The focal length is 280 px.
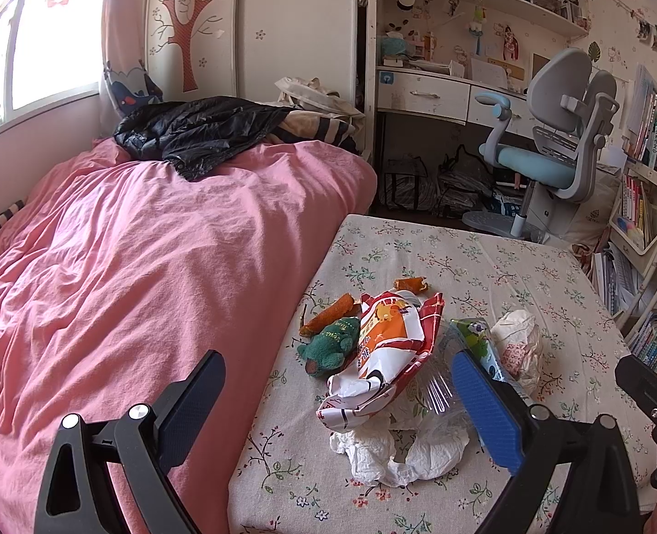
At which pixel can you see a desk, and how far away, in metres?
[431, 95], 1.019 metres

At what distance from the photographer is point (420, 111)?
42.39 inches

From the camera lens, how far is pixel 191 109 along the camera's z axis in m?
0.86

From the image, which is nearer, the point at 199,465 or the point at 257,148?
the point at 199,465

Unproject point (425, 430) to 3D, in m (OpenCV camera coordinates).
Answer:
(0.080, 0.136, 0.197)

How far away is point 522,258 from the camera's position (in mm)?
430

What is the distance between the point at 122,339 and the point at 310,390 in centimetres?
19.0

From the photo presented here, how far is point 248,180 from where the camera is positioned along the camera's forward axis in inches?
21.26

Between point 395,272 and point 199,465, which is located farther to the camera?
point 395,272

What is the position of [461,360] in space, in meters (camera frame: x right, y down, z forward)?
(0.054, 0.038, 0.102)

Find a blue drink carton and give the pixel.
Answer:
(479, 342)

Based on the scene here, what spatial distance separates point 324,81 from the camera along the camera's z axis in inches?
41.59

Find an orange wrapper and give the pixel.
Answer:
(410,283)

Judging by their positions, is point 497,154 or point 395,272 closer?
point 395,272

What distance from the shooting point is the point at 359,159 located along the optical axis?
2.454 ft

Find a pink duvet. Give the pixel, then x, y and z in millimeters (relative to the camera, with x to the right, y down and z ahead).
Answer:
(133, 274), at (-226, 7, 270)

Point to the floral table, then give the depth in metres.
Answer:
(499, 269), 0.404 metres

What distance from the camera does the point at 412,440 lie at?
20.1 centimetres

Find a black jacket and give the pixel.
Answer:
(202, 132)

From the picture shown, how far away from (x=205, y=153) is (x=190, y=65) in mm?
1000

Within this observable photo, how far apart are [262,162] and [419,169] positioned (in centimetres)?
118.5

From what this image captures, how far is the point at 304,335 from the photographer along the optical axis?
0.936 feet

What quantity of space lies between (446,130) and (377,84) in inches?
27.74
